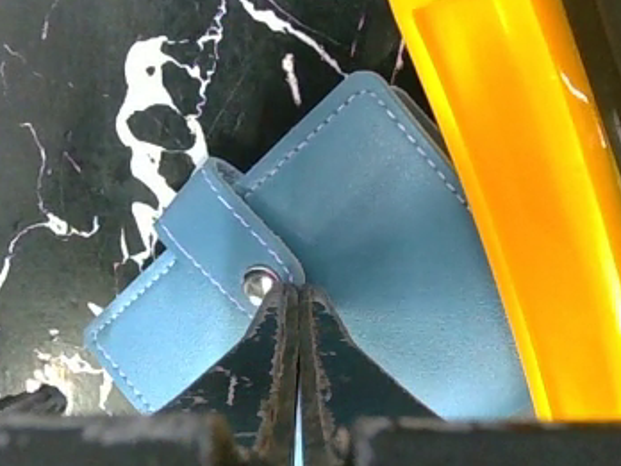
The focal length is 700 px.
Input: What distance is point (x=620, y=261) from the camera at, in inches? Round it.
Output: 4 inches
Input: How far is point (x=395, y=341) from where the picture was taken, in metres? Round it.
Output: 0.15 metres
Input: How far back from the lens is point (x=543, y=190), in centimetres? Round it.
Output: 11 centimetres
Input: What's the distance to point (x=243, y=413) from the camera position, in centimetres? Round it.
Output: 8 centimetres
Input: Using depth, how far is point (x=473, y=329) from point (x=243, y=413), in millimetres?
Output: 70 millimetres
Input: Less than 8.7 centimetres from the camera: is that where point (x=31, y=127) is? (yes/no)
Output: No
